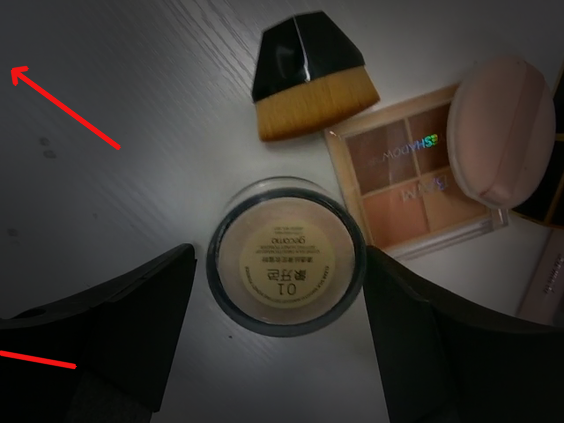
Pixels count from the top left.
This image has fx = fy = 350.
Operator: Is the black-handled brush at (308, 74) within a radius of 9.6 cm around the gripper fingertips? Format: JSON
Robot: {"result": true}
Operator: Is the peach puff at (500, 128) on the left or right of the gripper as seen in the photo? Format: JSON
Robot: {"result": "right"}
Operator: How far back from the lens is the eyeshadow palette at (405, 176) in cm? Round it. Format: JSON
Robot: {"result_cm": 15}
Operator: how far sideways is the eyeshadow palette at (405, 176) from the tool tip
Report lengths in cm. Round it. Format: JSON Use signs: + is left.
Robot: {"left_cm": -5}
